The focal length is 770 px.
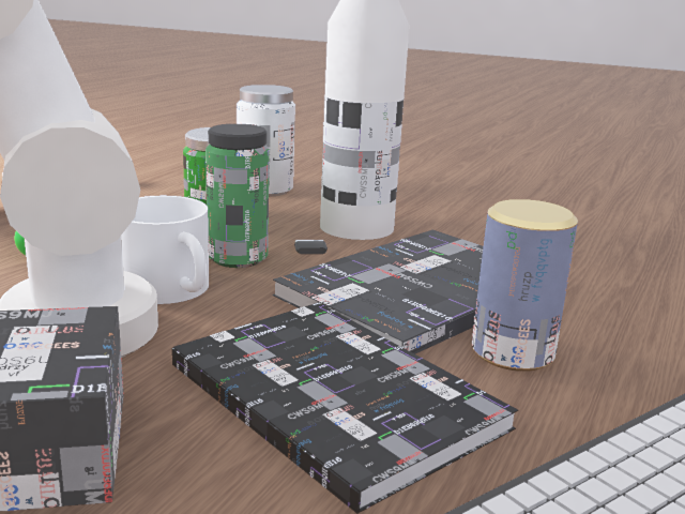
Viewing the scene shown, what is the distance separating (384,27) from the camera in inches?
31.29

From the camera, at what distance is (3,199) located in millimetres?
518

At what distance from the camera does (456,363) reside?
611 millimetres

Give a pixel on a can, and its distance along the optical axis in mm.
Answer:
[522, 283], 576 mm

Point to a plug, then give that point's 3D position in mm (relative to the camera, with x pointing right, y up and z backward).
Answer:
(310, 246), at (-34, 11, -821)

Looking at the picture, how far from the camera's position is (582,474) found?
457 mm

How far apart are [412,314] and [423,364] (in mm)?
86

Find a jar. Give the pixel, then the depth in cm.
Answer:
(238, 194), 74.2 cm

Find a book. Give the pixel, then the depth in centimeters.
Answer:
[344,401], 52.1 centimeters

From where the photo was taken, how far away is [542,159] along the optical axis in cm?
129.1

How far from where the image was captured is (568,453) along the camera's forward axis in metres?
0.481

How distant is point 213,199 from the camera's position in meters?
0.752

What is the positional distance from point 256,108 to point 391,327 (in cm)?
44.6

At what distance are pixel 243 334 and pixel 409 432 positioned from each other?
17.4cm

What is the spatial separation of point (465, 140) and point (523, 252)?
86.4 cm

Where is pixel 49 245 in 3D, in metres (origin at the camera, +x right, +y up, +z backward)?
(-0.210, 0.008, -0.540)

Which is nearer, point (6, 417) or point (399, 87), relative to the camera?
point (6, 417)

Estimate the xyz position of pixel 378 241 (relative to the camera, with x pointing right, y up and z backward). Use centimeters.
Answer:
(4.0, 1.8, -87.2)

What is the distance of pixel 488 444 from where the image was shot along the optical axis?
1.671 ft
